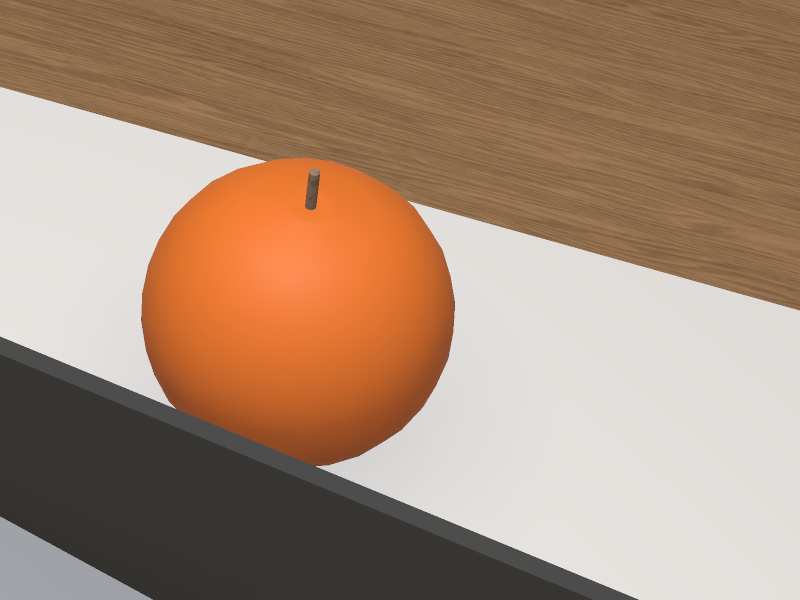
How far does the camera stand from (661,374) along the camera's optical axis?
1.806 ft

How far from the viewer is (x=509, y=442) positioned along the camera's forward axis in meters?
0.528

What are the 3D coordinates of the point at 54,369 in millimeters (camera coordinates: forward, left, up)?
(427, 68, -14)

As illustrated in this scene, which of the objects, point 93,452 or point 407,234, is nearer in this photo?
point 93,452

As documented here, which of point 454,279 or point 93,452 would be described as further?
point 454,279

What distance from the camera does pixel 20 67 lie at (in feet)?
5.347

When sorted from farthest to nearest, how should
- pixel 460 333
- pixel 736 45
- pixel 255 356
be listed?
pixel 736 45 > pixel 460 333 > pixel 255 356

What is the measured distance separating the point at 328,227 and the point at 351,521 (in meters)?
0.085

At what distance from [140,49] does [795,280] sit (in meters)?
0.523

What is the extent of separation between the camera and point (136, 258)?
558mm

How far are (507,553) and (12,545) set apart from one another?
93 millimetres

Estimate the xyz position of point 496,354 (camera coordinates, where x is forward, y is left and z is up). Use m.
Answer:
(0.549, -0.024, -0.014)

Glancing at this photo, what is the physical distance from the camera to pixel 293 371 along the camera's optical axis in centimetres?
47.1

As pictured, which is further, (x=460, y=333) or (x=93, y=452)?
(x=460, y=333)

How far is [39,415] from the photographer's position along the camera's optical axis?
436 mm

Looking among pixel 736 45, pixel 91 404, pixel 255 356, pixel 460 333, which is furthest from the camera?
pixel 736 45

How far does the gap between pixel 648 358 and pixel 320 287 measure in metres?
0.117

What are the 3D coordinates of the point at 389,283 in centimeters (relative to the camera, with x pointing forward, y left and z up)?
(47.7, 0.2, 0.4)

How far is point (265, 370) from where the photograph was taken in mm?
471

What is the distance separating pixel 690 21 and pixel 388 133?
0.300 m

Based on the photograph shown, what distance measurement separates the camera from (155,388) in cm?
52.8

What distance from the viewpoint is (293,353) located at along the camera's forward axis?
18.49 inches

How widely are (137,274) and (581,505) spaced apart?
5.07 inches
